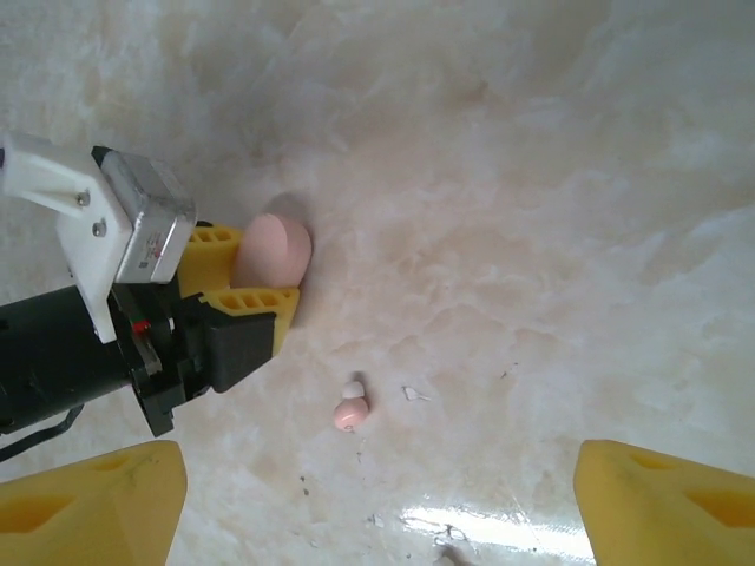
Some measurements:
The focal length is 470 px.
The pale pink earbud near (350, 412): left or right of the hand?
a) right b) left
b
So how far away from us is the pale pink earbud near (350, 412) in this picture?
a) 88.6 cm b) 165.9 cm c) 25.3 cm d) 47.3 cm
c
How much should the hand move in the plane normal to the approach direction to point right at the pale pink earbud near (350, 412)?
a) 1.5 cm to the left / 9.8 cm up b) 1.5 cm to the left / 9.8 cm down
b
